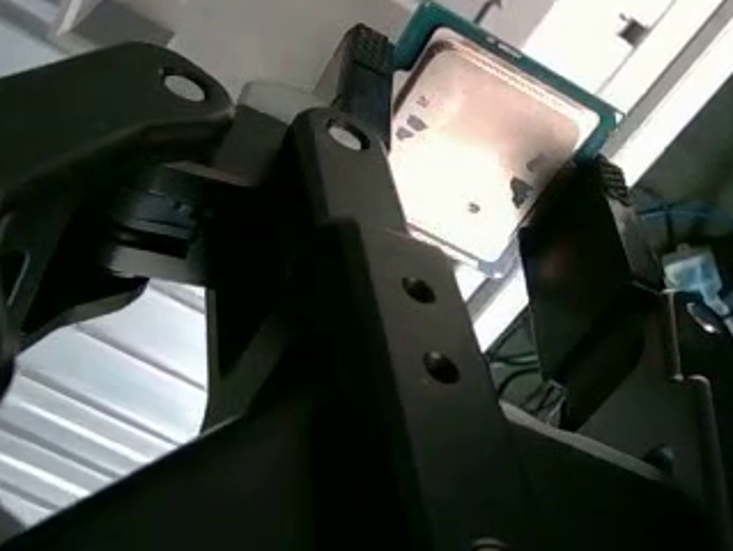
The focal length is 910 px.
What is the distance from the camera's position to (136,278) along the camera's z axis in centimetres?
10.8

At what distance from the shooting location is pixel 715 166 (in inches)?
49.55

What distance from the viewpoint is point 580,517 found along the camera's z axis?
0.270 feet

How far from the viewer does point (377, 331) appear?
8.1 cm

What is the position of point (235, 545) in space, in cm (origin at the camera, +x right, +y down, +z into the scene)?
(-0.9, 1.9, 6.8)

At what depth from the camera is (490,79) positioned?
0.140 metres

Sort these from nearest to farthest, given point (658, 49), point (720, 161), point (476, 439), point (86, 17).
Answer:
point (476, 439) < point (86, 17) < point (658, 49) < point (720, 161)

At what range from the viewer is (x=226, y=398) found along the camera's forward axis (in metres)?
0.105

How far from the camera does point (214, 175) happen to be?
4.15 inches

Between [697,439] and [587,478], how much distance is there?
0.053 feet

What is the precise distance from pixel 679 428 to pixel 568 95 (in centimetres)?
6.3

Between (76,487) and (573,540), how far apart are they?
1.438 feet

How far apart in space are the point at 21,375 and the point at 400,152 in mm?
337

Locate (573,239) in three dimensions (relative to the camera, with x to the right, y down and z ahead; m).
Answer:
(0.033, -0.006, 0.145)

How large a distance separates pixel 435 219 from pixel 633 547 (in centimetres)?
8.0

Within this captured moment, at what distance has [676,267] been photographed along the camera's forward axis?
1336 millimetres

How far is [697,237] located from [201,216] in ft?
4.337

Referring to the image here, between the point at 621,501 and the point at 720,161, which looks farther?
the point at 720,161

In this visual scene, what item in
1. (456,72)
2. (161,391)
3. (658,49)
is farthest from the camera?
(161,391)

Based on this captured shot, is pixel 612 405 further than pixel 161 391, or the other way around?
pixel 161 391

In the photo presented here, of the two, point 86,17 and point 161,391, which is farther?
point 161,391

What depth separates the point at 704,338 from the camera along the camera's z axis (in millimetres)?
119

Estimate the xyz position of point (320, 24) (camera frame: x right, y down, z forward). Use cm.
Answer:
(-1.6, -9.0, 32.0)
